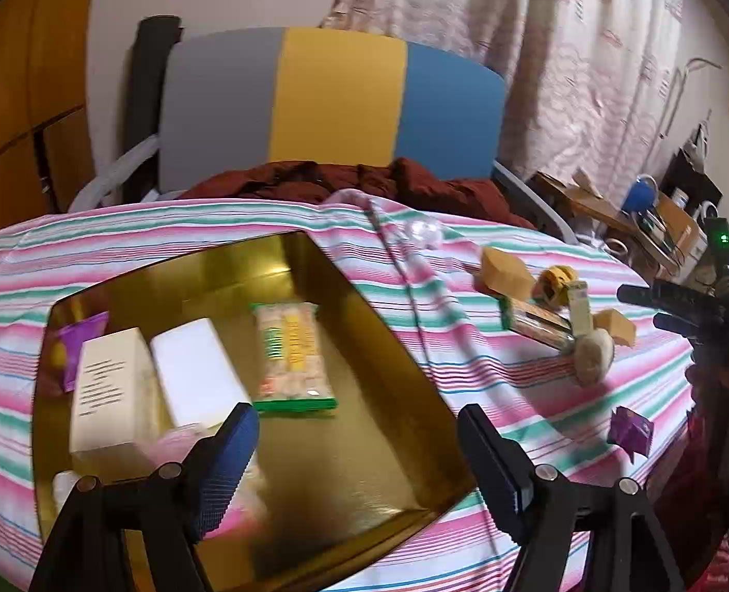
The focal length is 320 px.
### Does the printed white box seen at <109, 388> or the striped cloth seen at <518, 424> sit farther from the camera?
The striped cloth sits farther back.

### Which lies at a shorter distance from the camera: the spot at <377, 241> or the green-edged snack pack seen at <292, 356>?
That would be the green-edged snack pack seen at <292, 356>.

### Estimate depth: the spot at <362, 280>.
It's about 34.9 centimeters away.

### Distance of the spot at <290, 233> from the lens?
It's roughly 30.7 centimeters from the lens.

